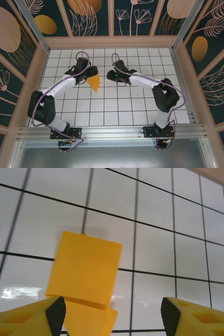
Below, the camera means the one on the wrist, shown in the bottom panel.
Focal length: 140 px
### do i go right to grab the folded orange paper located at (85,269)?
nope

### How far ahead of the fingertips is the folded orange paper located at (85,269), measured along the gripper's pointing direction? No need to be exact. Use a full sentence.
Moving straight along its axis, the tool tip reaches the level of the folded orange paper located at (85,269) after 11 centimeters.

